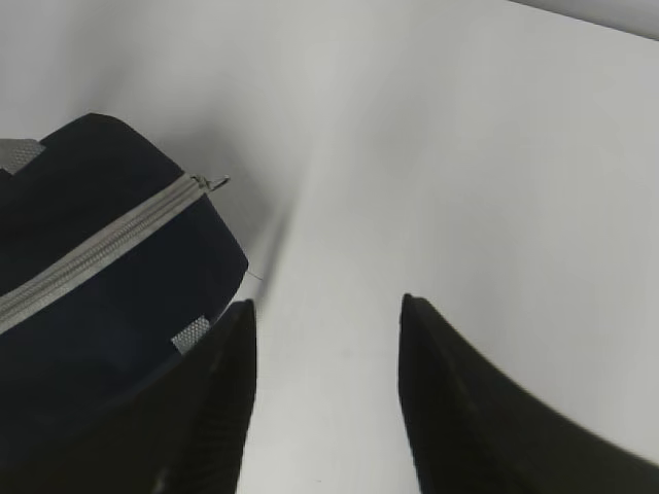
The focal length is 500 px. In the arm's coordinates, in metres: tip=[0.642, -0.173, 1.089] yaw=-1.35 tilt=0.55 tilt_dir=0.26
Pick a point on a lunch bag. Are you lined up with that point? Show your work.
Lunch bag: at (94, 351)
Where the gripper would land: (328, 302)
Offset right in the picture ≈ -0.119 m
Offset up in the picture ≈ -0.019 m
Picture right, in the arm's axes = (cos(yaw), sin(yaw)) = (cos(-1.35), sin(-1.35)) = (0.219, -0.976)
Picture up, in the arm's axes = (-sin(yaw), cos(yaw)) = (0.976, 0.219)
Move = offset right * picture right + offset up * picture up = -0.119 * (0.219, -0.976) + (-0.019) * (0.976, 0.219) = (-0.045, 0.112) m
Goal = tip + move = (0.642, -0.173) + (-0.045, 0.112) = (0.597, -0.061) m
Distance to move = sqrt((-0.045)^2 + 0.112^2) = 0.121 m
Lined up (within 0.02 m)? 0.121 >= 0.02, so no
